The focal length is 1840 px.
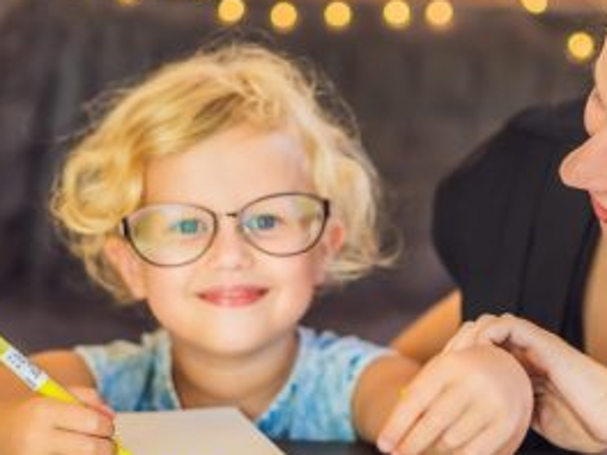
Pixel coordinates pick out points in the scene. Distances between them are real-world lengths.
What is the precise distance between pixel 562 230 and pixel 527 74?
841mm

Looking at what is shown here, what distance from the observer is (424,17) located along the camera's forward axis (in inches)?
97.7

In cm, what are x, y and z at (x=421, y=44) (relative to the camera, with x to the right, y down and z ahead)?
(16, -25, 247)

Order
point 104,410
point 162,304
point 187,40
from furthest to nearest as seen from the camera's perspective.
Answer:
point 187,40
point 162,304
point 104,410

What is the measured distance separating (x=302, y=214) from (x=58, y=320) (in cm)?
89

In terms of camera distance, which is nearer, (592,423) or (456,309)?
(592,423)

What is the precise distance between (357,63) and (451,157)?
0.61 feet

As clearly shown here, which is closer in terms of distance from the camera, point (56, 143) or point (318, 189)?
point (318, 189)

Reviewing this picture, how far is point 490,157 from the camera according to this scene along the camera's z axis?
1.79 meters

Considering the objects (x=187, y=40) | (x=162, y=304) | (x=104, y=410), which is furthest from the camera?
(x=187, y=40)

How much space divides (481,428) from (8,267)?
1.39m

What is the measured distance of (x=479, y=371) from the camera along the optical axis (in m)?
1.23

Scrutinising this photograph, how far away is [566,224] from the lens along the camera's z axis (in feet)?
5.46

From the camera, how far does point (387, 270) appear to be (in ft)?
8.19

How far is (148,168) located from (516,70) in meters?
0.98

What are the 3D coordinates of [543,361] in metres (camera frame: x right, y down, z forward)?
(0.17, 0.09, 1.27)

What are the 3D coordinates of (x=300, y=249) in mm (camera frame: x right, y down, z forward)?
(-3, 19, 1565)

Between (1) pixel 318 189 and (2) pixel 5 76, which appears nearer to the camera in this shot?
(1) pixel 318 189

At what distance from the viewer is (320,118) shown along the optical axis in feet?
5.77

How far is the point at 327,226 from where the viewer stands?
63.9 inches

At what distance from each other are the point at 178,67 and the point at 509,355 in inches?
24.4

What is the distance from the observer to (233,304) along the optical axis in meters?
1.55

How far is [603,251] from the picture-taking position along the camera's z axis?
1.66 meters
